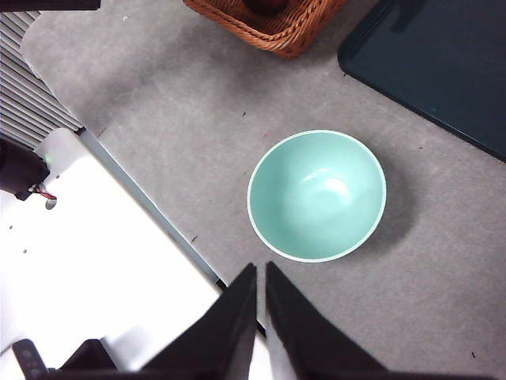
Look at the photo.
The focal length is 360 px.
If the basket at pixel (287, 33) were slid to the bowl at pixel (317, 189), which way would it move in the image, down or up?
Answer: Down
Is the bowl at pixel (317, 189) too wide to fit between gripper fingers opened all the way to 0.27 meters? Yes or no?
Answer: No
